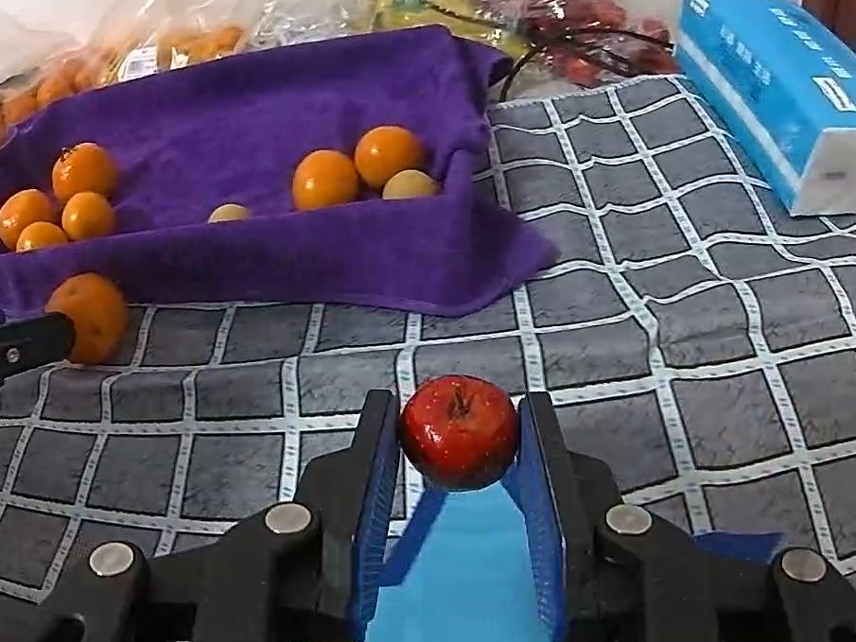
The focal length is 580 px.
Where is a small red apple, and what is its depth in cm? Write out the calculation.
Location: (459, 430)
Endpoints: (458, 375), (458, 490)
Span in pixels = 490 − 375 = 115 px
Physical span ≈ 2.2 cm
Depth = focal length × physical span ÷ span in pixels = 580 × 2.2 ÷ 115 = 11.1 cm
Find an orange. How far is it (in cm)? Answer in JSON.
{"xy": [92, 303], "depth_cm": 21.8}
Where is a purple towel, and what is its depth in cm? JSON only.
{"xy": [207, 136], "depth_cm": 36.7}
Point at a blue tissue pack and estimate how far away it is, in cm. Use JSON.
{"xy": [816, 119], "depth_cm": 22.0}
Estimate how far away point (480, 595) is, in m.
0.147
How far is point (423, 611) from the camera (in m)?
0.144
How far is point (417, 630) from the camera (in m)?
0.139
